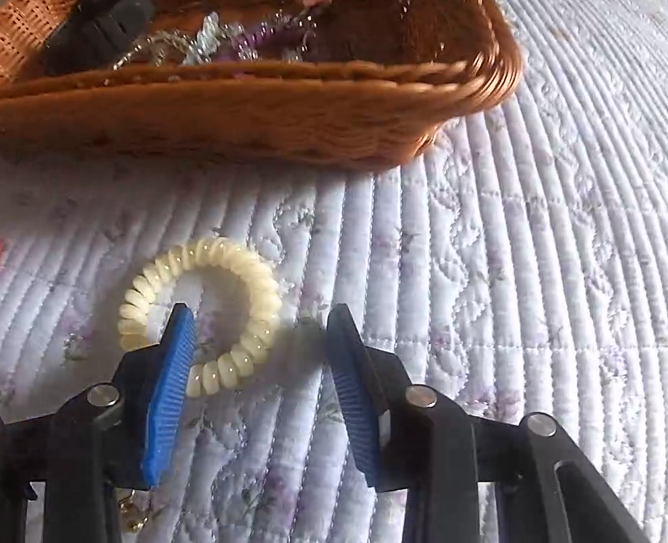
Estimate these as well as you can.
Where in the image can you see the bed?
(568, 265)
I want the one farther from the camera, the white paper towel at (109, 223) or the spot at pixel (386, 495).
can't see any white paper towel
